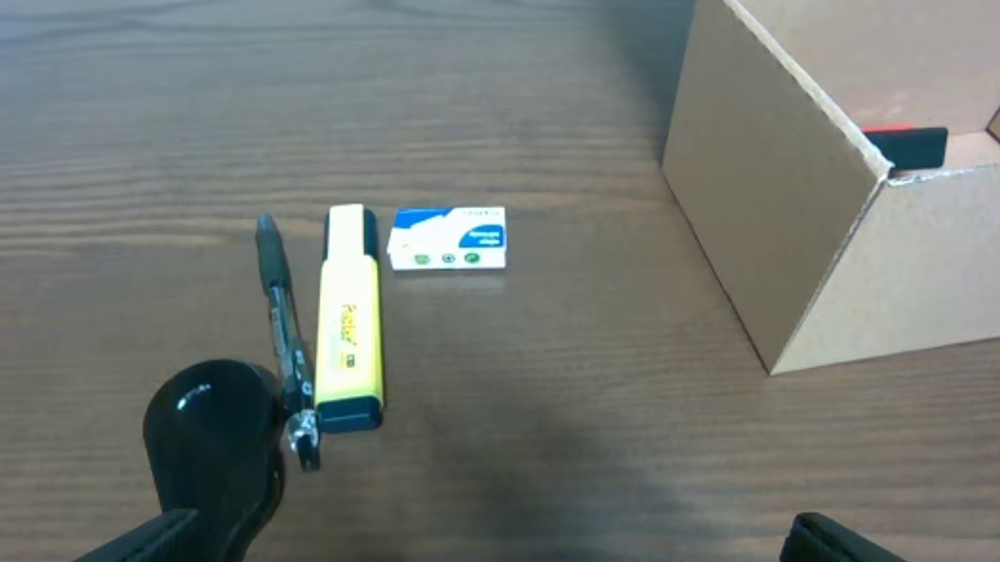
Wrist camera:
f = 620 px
How much do the fingers need to go left or right to get in line with the yellow highlighter?
Answer:
Left 5.8 cm.
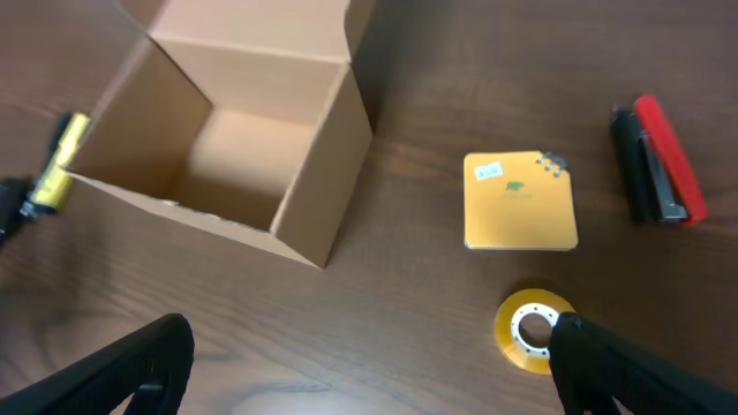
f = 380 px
How much do the fingers need to go left or right to get in line with the tape roll?
Answer:
Right 11.6 cm.
